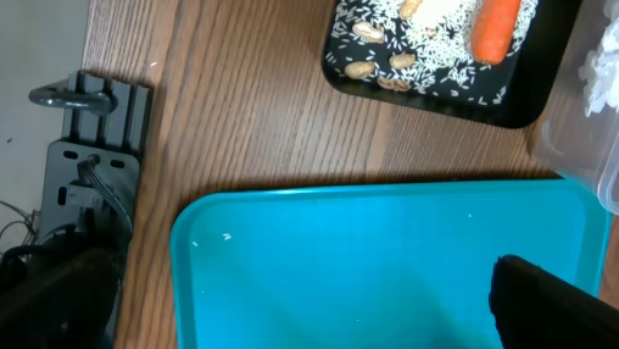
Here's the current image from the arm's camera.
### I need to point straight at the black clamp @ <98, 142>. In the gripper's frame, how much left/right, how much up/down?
It's 6.3 inches left and 2.8 inches down in the gripper's frame.

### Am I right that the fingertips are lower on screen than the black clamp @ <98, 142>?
Yes.

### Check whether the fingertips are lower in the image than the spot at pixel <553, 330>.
No.

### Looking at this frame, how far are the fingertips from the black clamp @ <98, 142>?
I'd put it at 10.5 inches.

